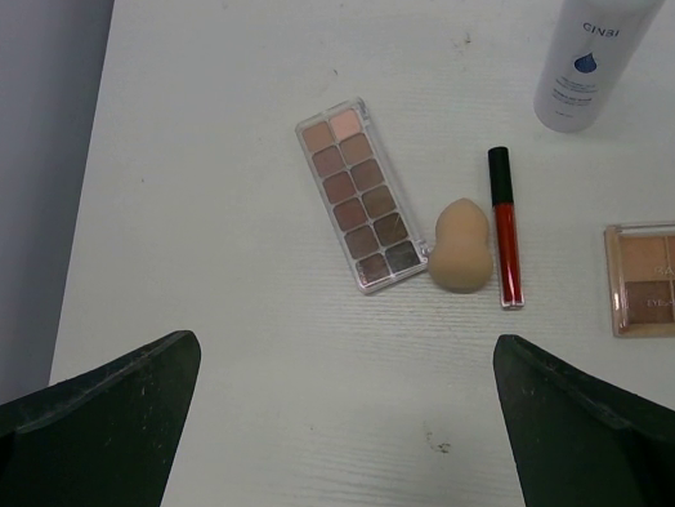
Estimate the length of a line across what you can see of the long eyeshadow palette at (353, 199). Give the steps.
Physical size ≈ 5.1 cm
Edges: (327, 210), (397, 181)
Apparent size = sqrt((397 - 327)^2 + (210 - 181)^2) = 76 px
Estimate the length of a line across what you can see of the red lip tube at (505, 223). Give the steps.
Physical size ≈ 10.4 cm
Edges: (498, 147), (513, 309)
Apparent size = sqrt((513 - 498)^2 + (309 - 147)^2) = 163 px
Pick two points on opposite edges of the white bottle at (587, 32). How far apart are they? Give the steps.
Physical size ≈ 4.1 cm
Edges: (560, 17), (630, 57)
Apparent size = sqrt((630 - 560)^2 + (57 - 17)^2) = 81 px
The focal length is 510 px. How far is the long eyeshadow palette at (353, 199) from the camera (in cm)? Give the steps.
Distance from the camera = focal length * physical size / apparent size = 510 * 5.1 / 76 = 34.2 cm
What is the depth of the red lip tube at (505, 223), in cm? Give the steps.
Distance from the camera = focal length * physical size / apparent size = 510 * 10.4 / 163 = 32.5 cm
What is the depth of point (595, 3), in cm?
21.7
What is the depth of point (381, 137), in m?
0.348
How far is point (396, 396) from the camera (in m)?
0.316
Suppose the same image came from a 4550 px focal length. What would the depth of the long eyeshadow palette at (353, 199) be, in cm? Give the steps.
Distance from the camera = focal length * physical size / apparent size = 4550 * 5.1 / 76 = 305.3 cm
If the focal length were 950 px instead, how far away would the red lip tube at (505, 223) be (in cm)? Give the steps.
Distance from the camera = focal length * physical size / apparent size = 950 * 10.4 / 163 = 60.6 cm
